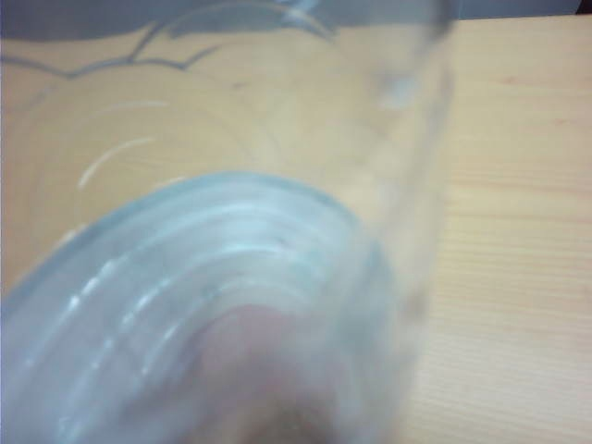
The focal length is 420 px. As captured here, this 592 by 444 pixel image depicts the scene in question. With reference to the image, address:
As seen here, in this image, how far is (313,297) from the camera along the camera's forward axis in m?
0.22

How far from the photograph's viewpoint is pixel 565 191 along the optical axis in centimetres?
26.7

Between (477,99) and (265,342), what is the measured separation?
29.9 cm

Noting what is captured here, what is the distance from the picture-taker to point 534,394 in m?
0.17

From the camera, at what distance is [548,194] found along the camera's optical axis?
26.8 centimetres

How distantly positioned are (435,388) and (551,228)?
127 millimetres

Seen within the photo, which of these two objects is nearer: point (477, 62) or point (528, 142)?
point (528, 142)

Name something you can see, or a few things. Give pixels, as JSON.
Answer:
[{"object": "clear bottle wall", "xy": [223, 278]}]

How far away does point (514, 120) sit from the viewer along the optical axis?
1.121 ft

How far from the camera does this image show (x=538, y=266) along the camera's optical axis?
0.733 feet

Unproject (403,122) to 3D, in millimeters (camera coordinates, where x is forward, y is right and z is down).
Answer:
(361, 88, -84)

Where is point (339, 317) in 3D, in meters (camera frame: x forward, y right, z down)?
(0.210, 0.019, 0.049)

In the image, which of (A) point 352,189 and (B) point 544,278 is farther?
(A) point 352,189

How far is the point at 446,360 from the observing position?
7.42 inches

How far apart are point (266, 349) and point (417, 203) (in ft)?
0.46

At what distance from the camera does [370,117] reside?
1.221 feet

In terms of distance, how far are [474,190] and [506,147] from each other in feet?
0.20
